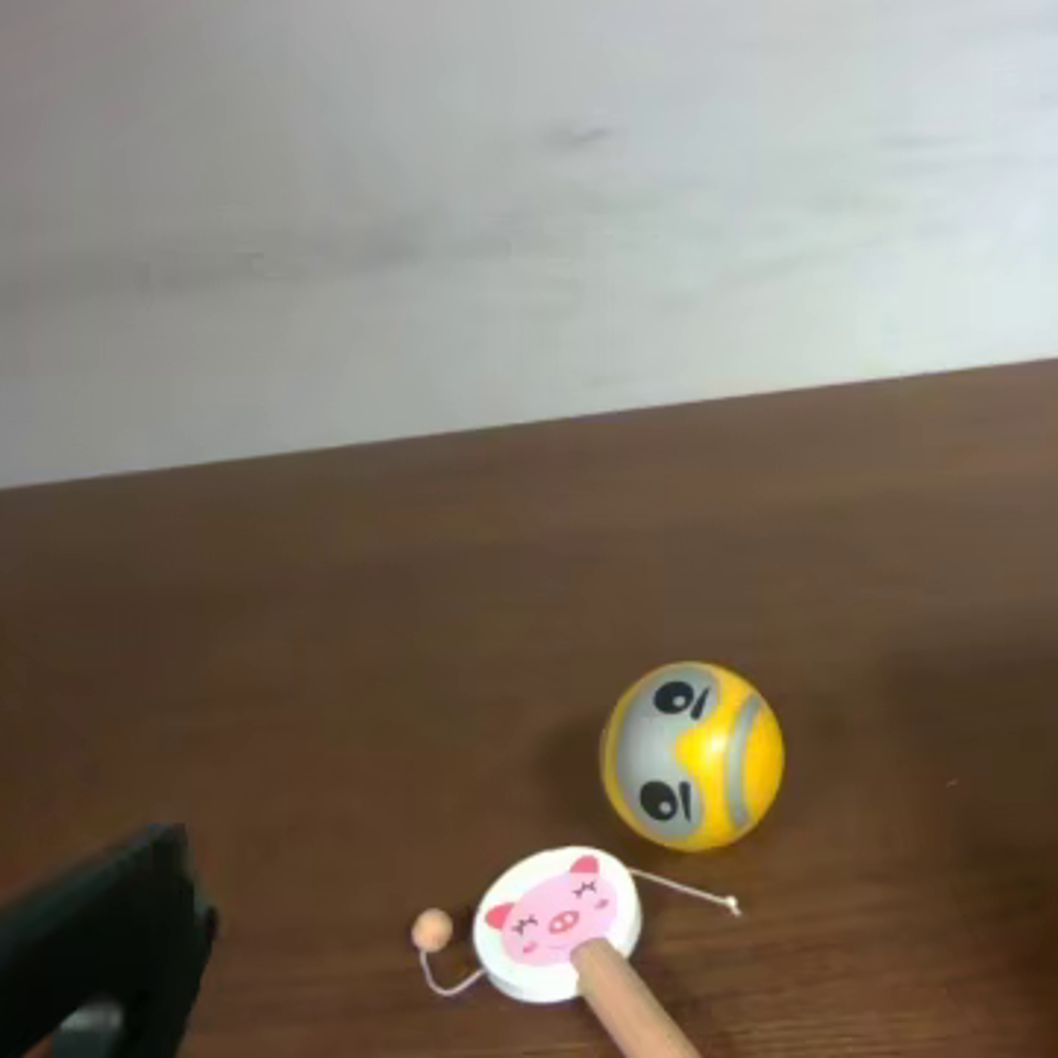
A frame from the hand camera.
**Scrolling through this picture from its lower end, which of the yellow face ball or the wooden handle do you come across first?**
the wooden handle

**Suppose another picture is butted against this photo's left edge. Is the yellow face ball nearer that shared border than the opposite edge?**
no

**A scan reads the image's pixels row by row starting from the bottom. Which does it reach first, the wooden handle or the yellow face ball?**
the wooden handle

